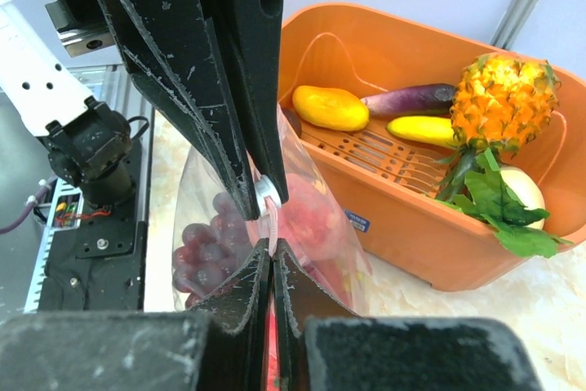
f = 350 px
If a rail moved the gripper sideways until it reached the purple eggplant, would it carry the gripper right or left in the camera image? right
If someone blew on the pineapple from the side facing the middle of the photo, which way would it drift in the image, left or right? right
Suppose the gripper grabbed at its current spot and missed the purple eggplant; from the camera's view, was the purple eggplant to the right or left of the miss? right
